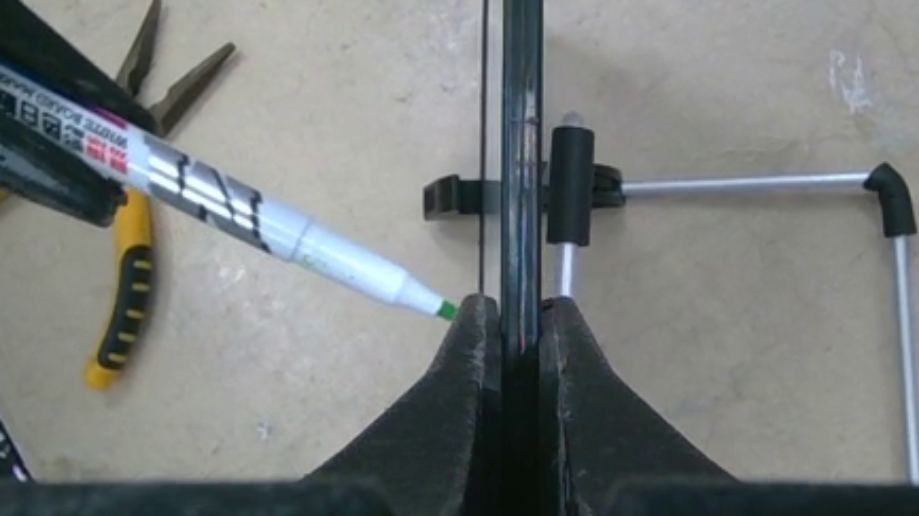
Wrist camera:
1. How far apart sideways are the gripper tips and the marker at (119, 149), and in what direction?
2.9 in to the left.
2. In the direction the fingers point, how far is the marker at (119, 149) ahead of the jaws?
Around 1.6 in.
